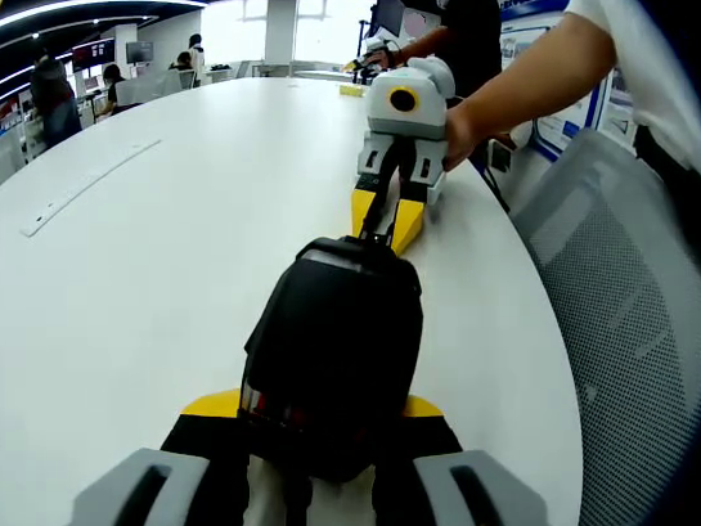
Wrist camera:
What's the camera's distance to pixel (139, 372)? (in m)
The camera is 0.106m from pixel (139, 372).
Pixel (265, 189) and pixel (445, 252): distance? (in m)
Somewhere around 0.188m.
I want to know how far pixel (445, 252) is from the camera. (in m)
Pixel (445, 252) sits about 0.235m away.
